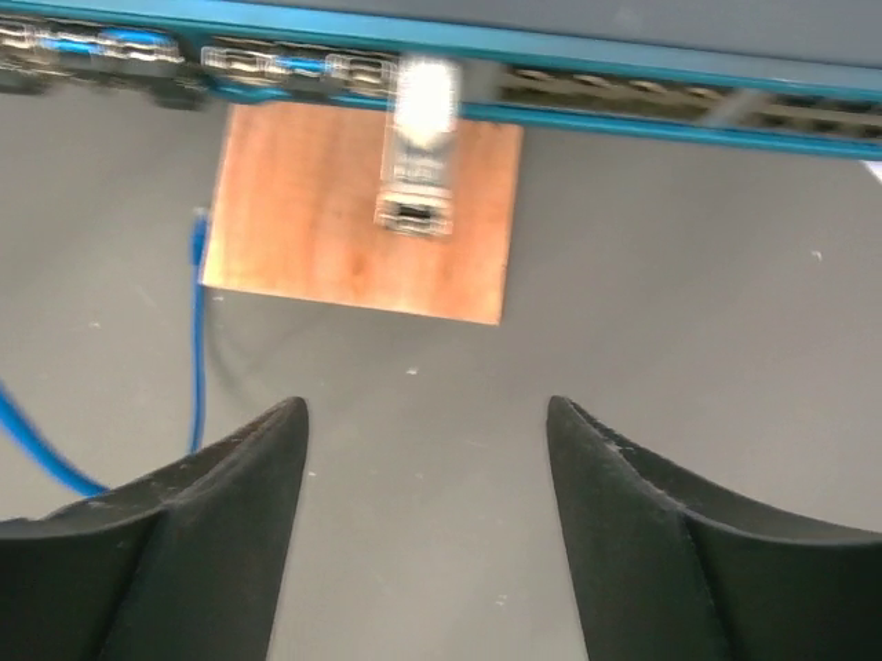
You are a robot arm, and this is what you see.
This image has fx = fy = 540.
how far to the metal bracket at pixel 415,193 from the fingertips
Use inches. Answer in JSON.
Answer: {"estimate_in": 2.3}
